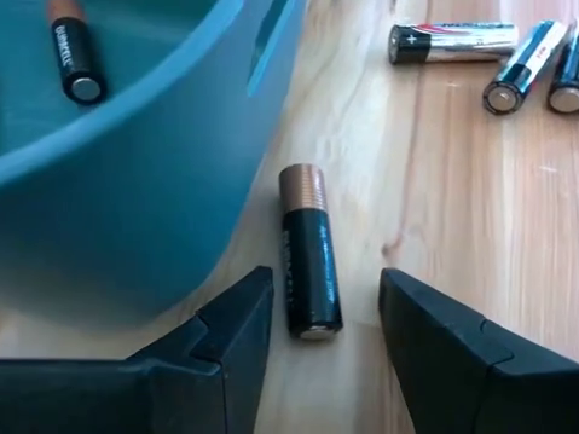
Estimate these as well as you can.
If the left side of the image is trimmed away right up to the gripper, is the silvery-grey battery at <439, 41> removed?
no

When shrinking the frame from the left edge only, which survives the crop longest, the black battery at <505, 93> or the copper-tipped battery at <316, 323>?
the black battery

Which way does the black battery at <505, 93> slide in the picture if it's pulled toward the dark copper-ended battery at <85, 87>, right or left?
left

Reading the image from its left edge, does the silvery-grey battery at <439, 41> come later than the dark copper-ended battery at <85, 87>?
yes

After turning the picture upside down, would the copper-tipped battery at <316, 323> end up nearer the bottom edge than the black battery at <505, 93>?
no

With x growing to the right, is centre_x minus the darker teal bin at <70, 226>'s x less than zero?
no

